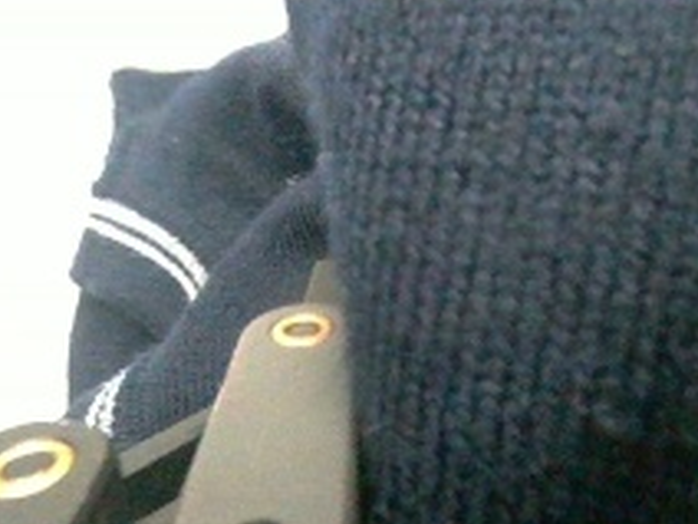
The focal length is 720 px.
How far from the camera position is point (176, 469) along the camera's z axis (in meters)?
0.078

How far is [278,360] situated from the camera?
82 mm

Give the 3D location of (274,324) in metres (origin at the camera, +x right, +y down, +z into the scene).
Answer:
(-0.009, 0.008, 0.090)

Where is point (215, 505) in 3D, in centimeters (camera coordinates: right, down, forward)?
(-1.1, 2.0, 6.1)

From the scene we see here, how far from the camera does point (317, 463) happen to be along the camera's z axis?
65 millimetres

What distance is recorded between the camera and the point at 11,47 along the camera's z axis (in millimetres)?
206

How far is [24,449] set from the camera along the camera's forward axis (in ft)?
0.228

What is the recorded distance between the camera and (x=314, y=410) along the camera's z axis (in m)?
0.073

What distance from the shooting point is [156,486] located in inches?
3.02

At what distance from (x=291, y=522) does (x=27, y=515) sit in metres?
0.021

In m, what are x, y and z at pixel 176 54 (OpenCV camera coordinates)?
(-0.050, -0.061, 0.223)

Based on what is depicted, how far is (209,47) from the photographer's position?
22.3cm

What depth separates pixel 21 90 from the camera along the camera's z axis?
21.6cm
